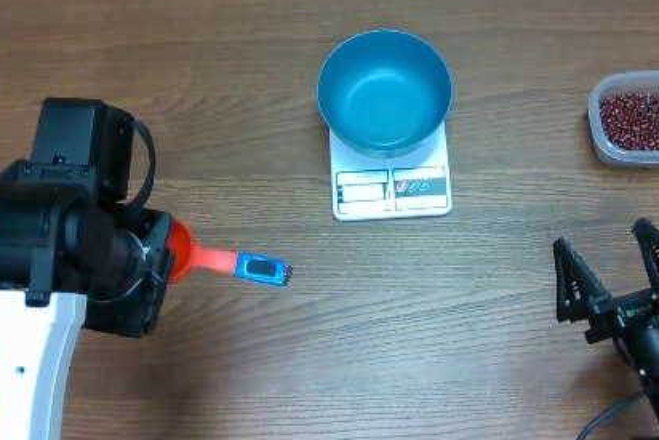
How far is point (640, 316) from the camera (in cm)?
67.5
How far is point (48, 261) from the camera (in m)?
0.395
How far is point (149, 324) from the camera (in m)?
0.575
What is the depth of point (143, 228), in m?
0.584
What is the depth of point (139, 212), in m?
0.588
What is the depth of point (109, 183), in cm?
49.4
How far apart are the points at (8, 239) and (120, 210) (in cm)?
19.1
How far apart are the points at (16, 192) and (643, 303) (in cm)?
53.7
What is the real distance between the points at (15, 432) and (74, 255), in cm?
9.8
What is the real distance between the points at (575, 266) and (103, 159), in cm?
44.0
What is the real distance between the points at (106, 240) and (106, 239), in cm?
0.1
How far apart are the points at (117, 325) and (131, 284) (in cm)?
4.5
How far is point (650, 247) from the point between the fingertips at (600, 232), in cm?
5.9
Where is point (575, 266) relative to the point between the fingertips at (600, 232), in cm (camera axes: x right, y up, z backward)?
-3.9, -3.0, 4.5
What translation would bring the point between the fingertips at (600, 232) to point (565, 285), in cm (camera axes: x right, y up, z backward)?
-4.2, -5.1, 2.1
